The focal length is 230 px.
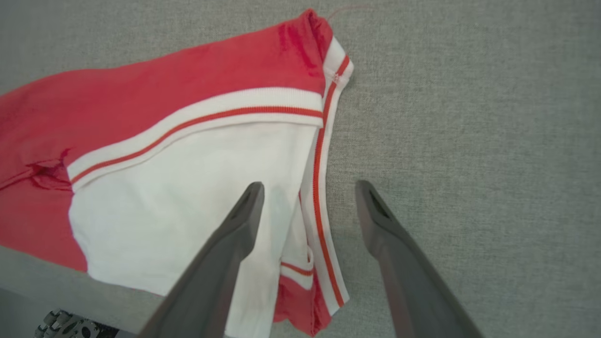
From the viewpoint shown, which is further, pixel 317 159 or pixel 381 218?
pixel 317 159

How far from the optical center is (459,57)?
0.131m

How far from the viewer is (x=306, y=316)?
0.465 ft

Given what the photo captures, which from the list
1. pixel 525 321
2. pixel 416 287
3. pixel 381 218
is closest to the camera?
pixel 416 287

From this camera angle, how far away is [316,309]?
0.467ft

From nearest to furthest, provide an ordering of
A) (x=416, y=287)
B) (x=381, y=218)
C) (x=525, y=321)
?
(x=416, y=287)
(x=381, y=218)
(x=525, y=321)

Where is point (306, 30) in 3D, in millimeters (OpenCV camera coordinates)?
(4, -83, 138)

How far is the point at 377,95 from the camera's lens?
0.449 feet

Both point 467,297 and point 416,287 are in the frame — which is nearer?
point 416,287

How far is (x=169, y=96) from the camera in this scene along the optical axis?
0.156 metres

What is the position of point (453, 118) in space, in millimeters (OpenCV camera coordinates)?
(87, -29, 130)

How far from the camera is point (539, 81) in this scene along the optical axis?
0.124m

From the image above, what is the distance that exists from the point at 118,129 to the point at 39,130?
0.080 m

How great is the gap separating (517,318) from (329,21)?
0.682 ft

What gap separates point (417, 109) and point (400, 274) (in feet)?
0.332

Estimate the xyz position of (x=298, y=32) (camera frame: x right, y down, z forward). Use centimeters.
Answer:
(-0.1, -8.2, 13.9)

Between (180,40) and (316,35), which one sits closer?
(316,35)

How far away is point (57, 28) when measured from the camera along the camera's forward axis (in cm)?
18.1

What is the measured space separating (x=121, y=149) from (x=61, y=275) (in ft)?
0.449

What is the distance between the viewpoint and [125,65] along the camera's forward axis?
0.544 feet

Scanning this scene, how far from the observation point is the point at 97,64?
0.560 feet

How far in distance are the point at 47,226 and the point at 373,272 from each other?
0.851ft
